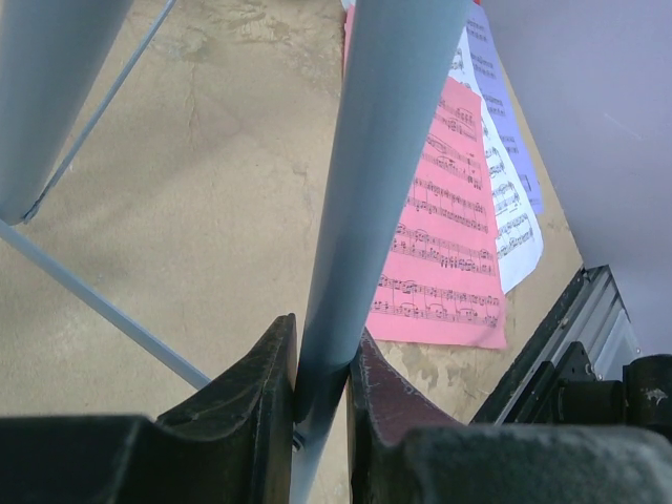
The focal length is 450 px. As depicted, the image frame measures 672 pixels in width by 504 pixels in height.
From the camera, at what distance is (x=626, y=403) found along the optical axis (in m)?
0.419

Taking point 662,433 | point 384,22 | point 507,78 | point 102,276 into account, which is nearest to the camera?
point 384,22

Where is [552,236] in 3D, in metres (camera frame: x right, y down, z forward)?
(0.289, -0.020, 0.594)

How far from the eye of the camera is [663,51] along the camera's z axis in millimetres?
539

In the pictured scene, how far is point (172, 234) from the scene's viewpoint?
26.1 centimetres

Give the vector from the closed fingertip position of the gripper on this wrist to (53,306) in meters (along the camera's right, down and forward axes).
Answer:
(-0.130, 0.000, 0.067)

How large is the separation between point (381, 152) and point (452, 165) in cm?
42.3

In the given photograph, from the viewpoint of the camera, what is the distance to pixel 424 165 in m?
0.430

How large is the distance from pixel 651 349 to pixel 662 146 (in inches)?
12.33

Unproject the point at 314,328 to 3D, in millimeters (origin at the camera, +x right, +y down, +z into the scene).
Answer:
(-4, 16, 94)

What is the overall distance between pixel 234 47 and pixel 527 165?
0.404m

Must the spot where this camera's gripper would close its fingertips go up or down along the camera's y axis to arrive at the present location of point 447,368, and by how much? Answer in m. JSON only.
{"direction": "down", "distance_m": 0.076}

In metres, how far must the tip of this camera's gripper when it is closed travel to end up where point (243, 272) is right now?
0.147

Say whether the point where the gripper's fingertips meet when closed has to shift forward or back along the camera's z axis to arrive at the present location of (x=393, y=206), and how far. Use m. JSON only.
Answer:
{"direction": "back", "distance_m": 0.079}

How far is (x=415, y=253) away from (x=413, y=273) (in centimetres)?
1.9

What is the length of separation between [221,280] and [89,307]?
72mm

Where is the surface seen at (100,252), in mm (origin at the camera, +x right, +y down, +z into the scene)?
(-121, 0, 234)

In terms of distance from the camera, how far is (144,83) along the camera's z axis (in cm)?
27.1

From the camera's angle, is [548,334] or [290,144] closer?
[290,144]

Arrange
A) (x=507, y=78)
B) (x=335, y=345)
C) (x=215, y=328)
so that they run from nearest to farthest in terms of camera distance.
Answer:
(x=335, y=345) → (x=215, y=328) → (x=507, y=78)

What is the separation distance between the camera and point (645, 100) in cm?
56.9

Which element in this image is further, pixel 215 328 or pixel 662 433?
pixel 662 433

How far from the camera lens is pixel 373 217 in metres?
0.070

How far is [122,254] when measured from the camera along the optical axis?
241 millimetres

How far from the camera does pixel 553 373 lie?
50.2cm

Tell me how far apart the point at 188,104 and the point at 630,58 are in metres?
0.565
